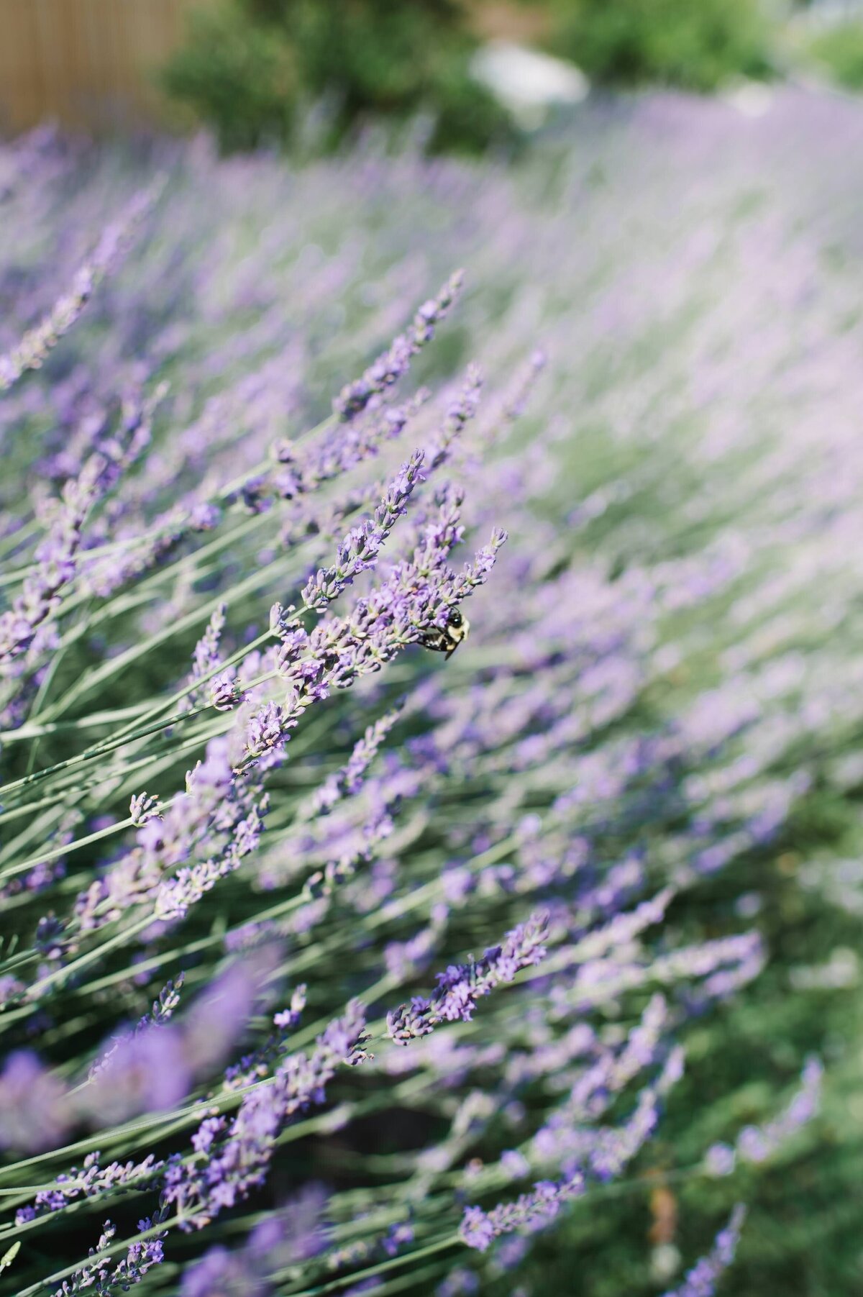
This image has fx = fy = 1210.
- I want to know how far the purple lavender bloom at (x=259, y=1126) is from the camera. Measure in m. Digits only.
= 0.354
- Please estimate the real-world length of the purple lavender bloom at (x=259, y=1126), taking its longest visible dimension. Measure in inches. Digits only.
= 3.3
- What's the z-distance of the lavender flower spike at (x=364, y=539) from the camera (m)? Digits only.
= 0.353
